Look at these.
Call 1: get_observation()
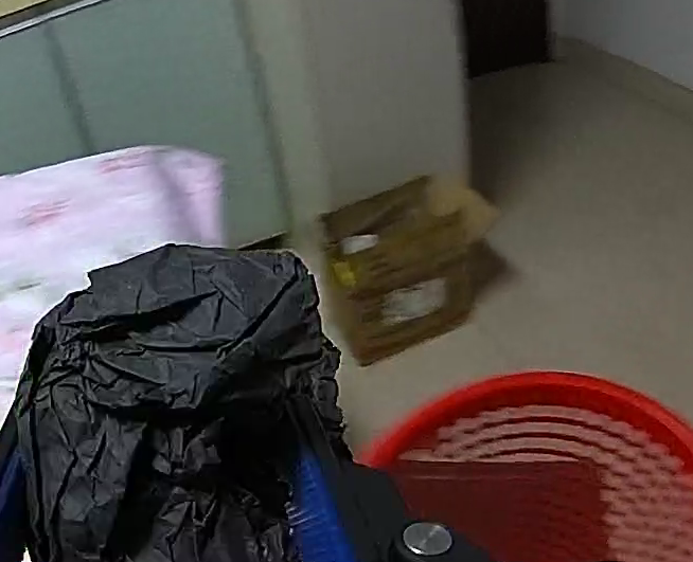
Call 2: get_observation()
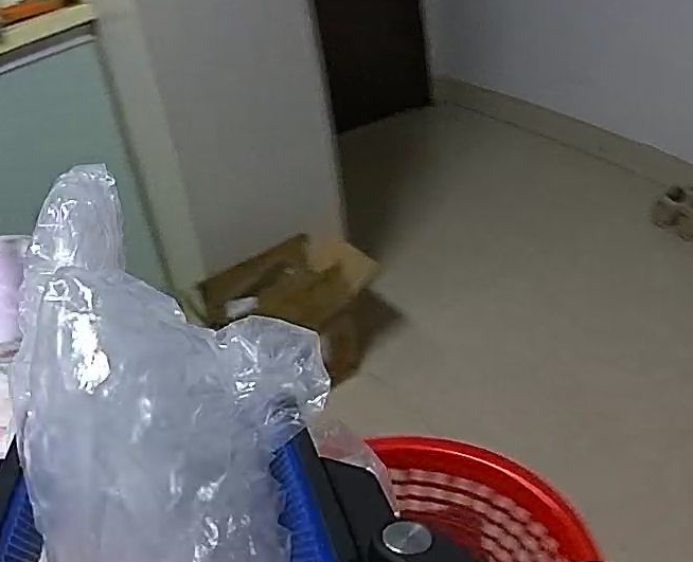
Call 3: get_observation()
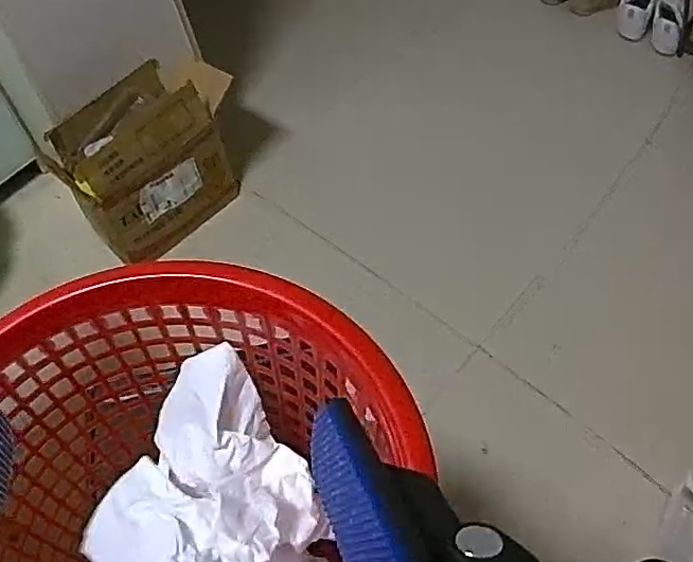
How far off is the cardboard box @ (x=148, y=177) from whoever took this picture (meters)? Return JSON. {"result_m": 1.053}
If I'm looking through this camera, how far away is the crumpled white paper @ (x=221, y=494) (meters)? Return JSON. {"result_m": 0.243}
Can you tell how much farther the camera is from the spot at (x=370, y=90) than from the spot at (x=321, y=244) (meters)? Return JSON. {"result_m": 0.255}
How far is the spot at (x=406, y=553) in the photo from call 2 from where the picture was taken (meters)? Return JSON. {"result_m": 0.077}
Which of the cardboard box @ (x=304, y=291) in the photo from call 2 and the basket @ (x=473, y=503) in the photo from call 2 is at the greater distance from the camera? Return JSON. {"result": "cardboard box"}
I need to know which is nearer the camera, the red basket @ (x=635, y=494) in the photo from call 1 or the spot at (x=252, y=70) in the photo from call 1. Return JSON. {"result": "red basket @ (x=635, y=494) in the photo from call 1"}
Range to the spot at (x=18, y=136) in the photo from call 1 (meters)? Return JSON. {"result_m": 1.136}
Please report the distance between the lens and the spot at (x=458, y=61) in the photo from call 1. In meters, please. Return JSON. {"result_m": 1.182}
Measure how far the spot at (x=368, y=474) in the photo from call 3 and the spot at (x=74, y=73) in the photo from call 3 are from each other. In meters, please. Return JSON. {"result_m": 1.094}
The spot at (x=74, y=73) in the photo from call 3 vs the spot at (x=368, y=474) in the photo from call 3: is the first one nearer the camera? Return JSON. {"result": false}
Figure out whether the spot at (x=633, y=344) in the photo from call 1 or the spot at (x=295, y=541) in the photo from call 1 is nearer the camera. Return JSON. {"result": "spot at (x=295, y=541) in the photo from call 1"}
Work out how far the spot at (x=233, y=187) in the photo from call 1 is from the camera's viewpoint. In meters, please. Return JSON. {"result_m": 1.430}
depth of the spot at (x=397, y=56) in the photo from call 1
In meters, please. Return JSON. {"result_m": 1.119}
